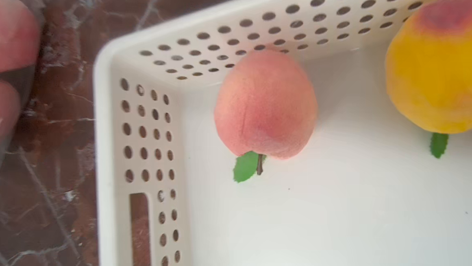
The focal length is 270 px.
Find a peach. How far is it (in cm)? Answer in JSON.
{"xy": [265, 106], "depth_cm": 16.6}
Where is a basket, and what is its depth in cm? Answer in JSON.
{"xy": [106, 138], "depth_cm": 17.4}
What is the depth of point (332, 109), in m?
0.215
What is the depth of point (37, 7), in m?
0.291
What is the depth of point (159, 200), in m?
0.210
